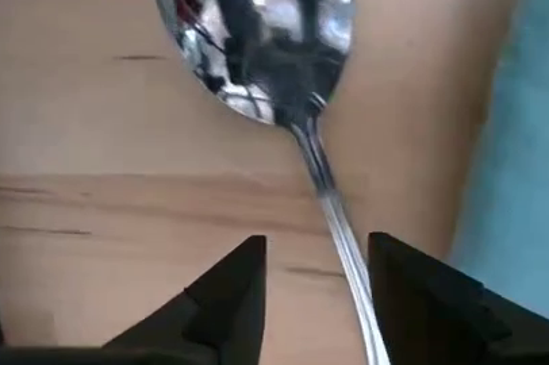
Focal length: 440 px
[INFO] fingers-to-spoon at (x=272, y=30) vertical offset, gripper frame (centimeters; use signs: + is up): 5
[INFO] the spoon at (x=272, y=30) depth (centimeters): 10
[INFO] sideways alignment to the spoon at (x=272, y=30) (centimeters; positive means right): -1
